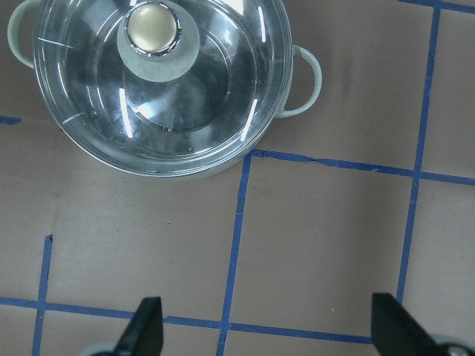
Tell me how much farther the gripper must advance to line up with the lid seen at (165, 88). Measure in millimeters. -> Roughly 264mm.
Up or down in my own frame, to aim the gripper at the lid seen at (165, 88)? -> Up.
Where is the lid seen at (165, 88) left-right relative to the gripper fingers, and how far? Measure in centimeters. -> Left 9.9cm.
